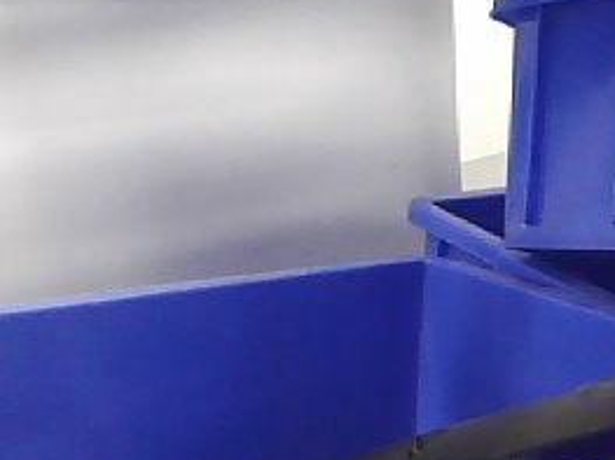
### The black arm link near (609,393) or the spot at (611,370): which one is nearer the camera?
the black arm link near (609,393)

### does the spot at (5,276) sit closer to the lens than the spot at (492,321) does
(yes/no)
no

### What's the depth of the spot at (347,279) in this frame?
about 79.2cm

